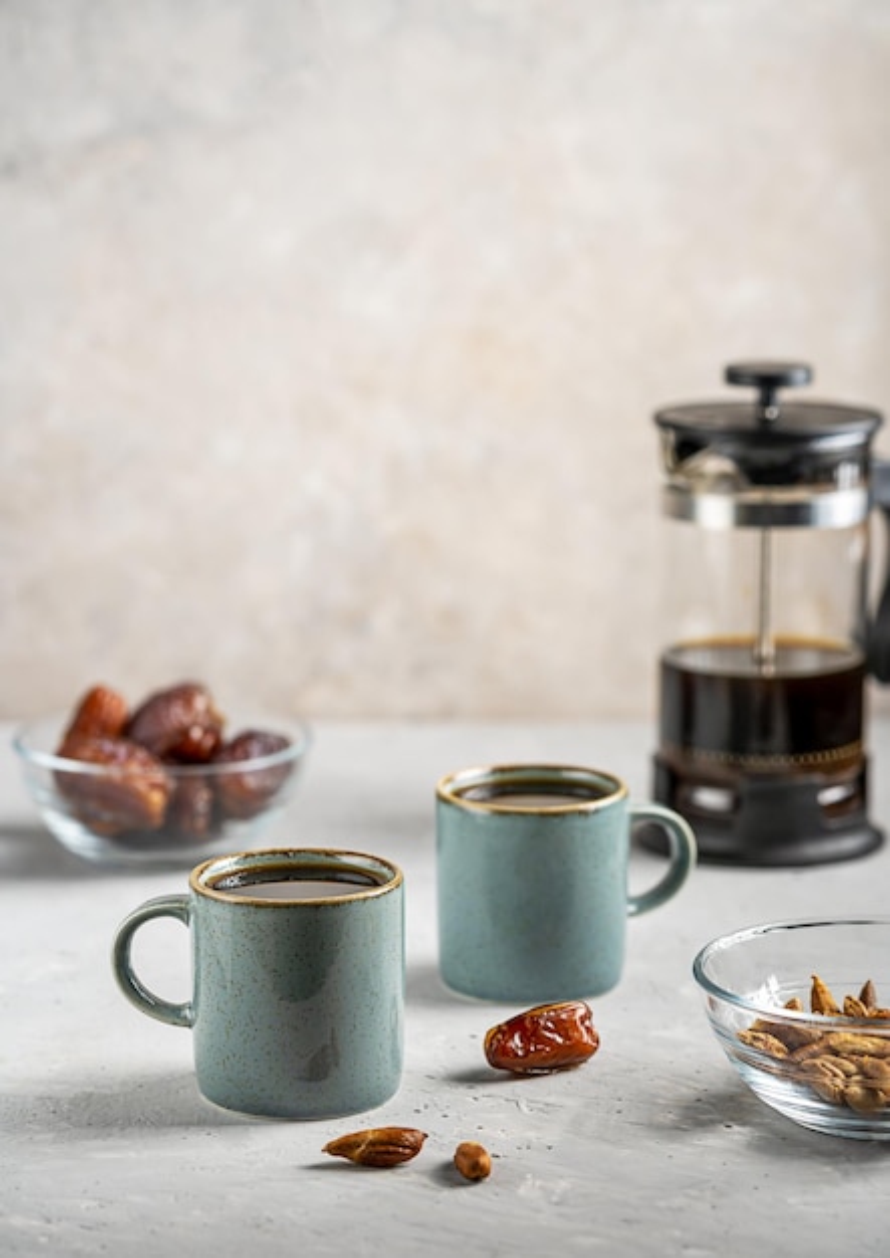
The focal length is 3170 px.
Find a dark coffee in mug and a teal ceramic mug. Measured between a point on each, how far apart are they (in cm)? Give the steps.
Dark coffee in mug: at (296, 883), depth: about 113.9 cm
Teal ceramic mug: at (286, 979), depth: about 109.1 cm
Offset in the image plane: about 2.9 cm
Depth offset = 113.9 - 109.1 = 4.8 cm
Distance = sqrt(offset in the image plane^2 + depth offset^2) = sqrt(2.9^2 + 4.8^2) = 5.6 cm
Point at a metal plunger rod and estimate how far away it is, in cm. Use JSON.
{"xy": [766, 605], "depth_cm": 144.7}
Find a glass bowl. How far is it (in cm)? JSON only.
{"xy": [165, 794], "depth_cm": 138.6}
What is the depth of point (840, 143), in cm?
170.0
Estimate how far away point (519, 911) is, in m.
1.21
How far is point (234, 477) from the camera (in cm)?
173.3
